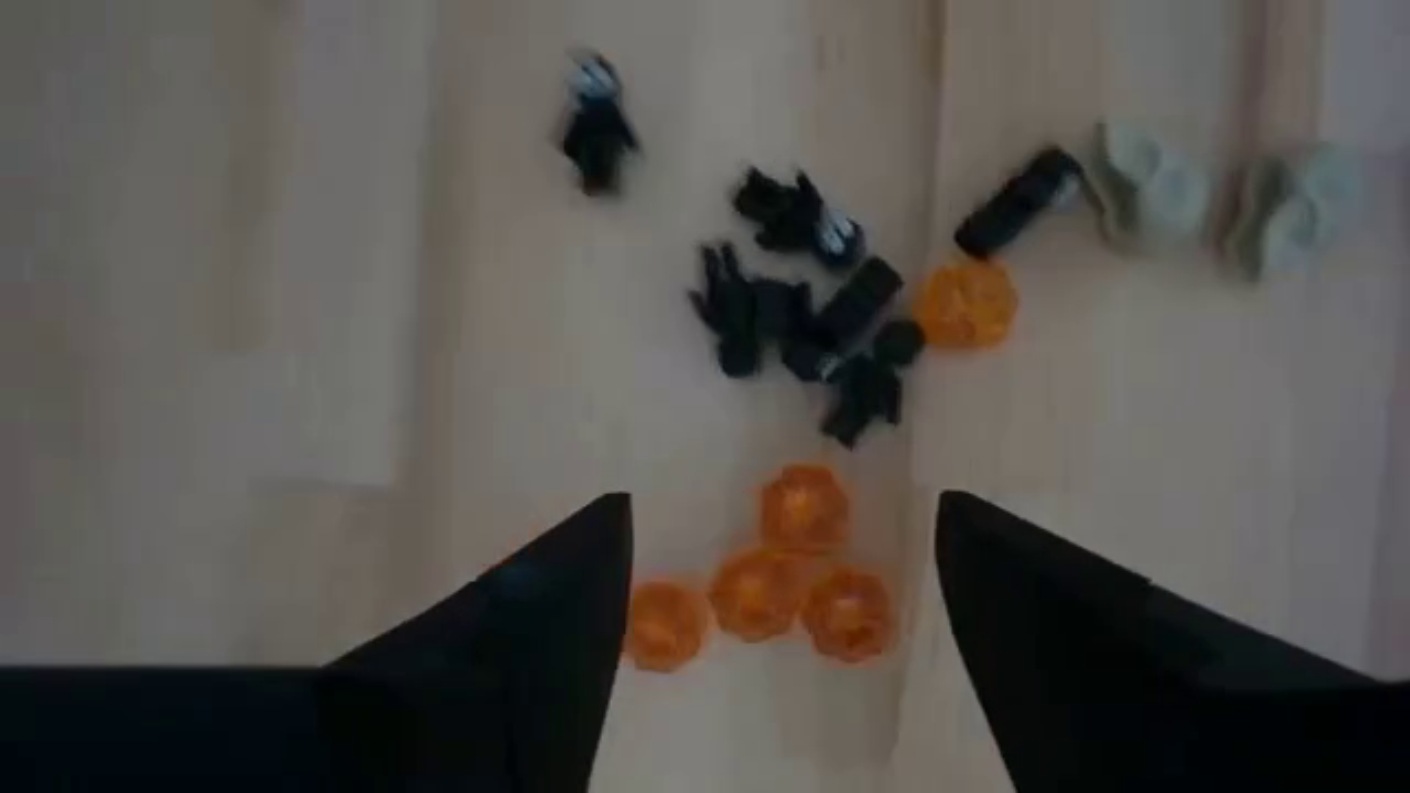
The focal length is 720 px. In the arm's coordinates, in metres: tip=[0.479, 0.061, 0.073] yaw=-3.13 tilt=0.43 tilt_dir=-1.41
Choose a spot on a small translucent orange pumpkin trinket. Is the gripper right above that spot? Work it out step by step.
Small translucent orange pumpkin trinket: at (805, 498)
Spot straight below the gripper: (766, 493)
Error right in the picture ≈ 0.010 m
Error up in the picture ≈ -0.001 m
Picture right, in the arm's axes = (cos(yaw), sin(yaw)) = (cos(-3.13), sin(-3.13)) = (-1.000, -0.012)
Picture up, in the arm's axes = (-sin(yaw), cos(yaw)) = (0.012, -1.000)
Move = error right × picture right + error up × picture up = 0.010 × (-1.000, -0.012) + (-0.001) × (0.012, -1.000) = (-0.010, 0.001) m
Goal = tip + move = (0.479, 0.061) + (-0.010, 0.001) = (0.469, 0.062) m
Length of the move = √((-0.010)² + 0.001²) = 0.010 m
Lined up (within 0.02 m)? 0.010 < 0.02, so yes
